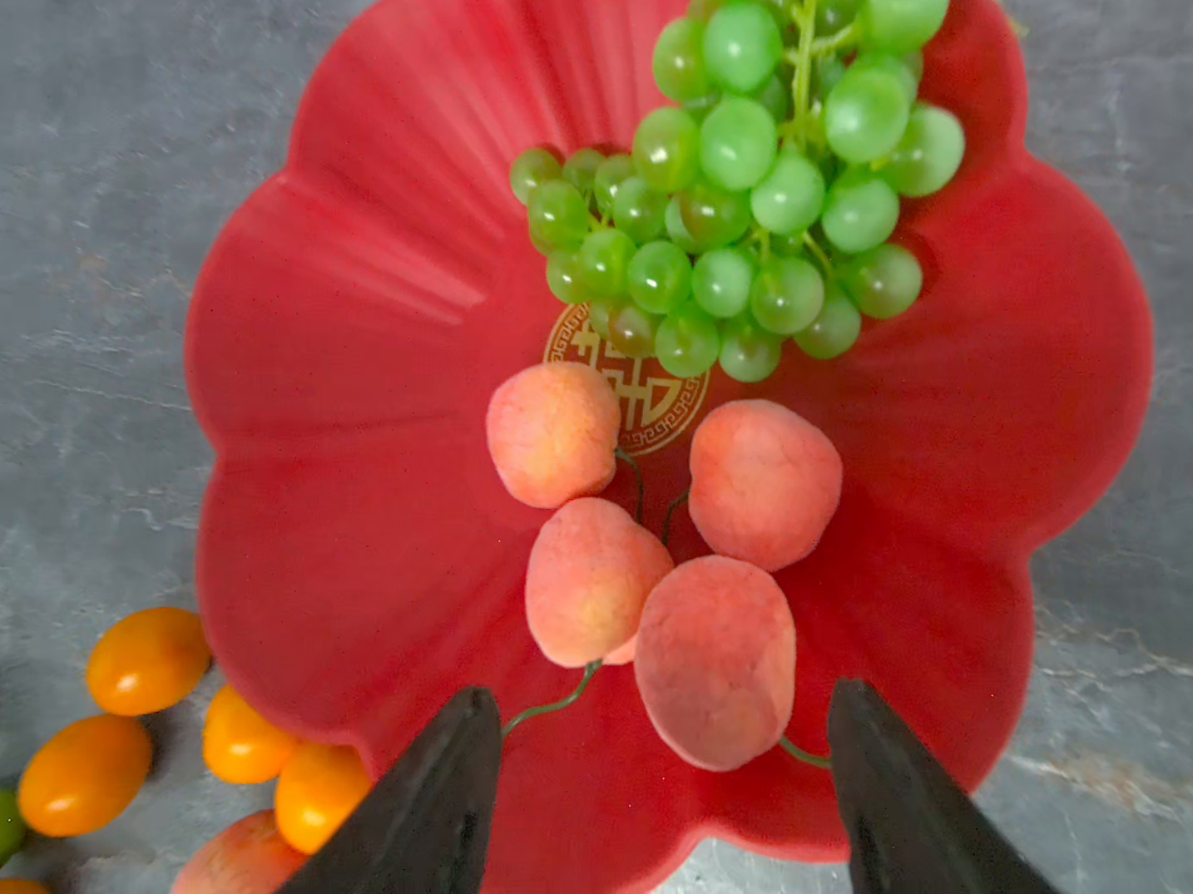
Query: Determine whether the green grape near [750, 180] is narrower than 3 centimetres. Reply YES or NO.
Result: YES.
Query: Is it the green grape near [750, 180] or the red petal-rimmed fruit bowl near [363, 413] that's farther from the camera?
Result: The red petal-rimmed fruit bowl.
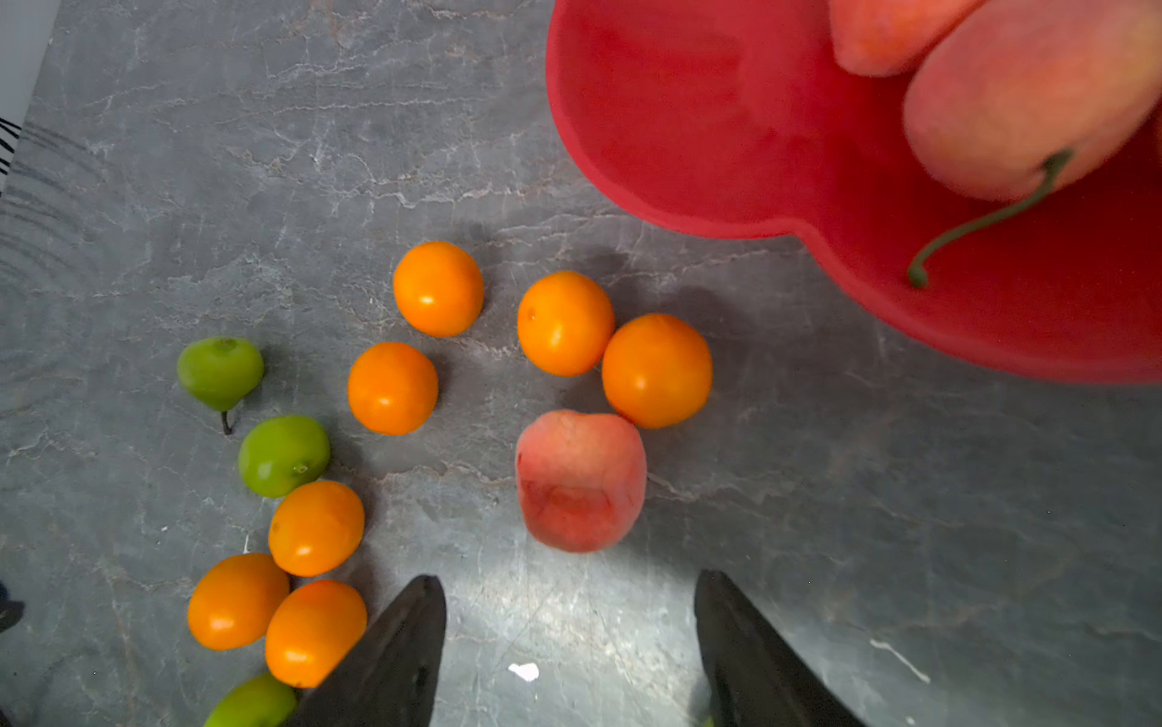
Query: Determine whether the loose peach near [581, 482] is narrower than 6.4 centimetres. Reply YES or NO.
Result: YES.
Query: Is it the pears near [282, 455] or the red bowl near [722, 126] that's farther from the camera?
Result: The pears.
